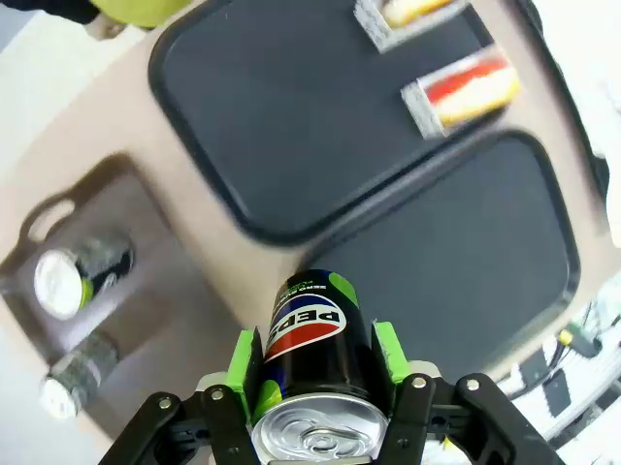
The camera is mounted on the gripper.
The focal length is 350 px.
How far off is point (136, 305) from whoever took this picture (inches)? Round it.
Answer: 14 inches from the camera.
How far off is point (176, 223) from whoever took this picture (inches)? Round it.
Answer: 14 inches from the camera.
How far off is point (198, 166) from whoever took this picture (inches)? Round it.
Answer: 13 inches from the camera.
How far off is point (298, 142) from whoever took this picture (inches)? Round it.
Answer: 13 inches from the camera.
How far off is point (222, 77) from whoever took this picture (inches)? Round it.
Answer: 12 inches from the camera.
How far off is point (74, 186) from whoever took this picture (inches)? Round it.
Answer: 12 inches from the camera.
